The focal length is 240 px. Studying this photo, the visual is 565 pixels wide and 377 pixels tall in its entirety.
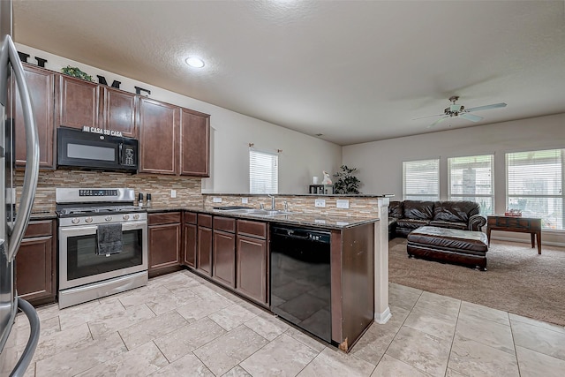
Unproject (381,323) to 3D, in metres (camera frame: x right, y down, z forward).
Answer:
(0.88, 1.20, 2.13)

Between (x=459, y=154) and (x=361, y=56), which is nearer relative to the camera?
(x=361, y=56)

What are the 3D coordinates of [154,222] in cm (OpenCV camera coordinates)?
(-164, 44, 305)

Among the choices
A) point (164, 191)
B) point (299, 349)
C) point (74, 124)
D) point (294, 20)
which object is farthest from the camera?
point (164, 191)

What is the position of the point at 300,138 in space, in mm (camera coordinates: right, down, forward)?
(489, -1359, 6477)

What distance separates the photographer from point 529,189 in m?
5.32

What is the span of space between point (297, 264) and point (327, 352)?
2.11ft

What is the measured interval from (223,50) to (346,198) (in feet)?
7.06

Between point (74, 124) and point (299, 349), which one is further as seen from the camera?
point (74, 124)

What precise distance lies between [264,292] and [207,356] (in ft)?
2.24

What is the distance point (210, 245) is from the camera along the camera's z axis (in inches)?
114

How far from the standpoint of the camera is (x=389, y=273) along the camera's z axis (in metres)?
3.40

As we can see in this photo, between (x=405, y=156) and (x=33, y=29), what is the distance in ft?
24.9

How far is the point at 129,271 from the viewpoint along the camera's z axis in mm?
2771

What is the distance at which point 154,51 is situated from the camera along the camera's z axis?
2732 mm

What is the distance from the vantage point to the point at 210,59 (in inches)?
115

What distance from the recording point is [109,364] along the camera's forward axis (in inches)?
63.8

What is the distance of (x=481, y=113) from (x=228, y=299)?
593cm

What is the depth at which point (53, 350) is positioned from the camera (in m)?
1.74

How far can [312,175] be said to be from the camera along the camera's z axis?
6926mm

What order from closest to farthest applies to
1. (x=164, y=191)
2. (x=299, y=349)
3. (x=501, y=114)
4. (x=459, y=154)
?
(x=299, y=349)
(x=164, y=191)
(x=501, y=114)
(x=459, y=154)

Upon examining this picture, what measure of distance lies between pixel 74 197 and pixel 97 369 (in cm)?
204

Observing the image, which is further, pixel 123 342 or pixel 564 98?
pixel 564 98
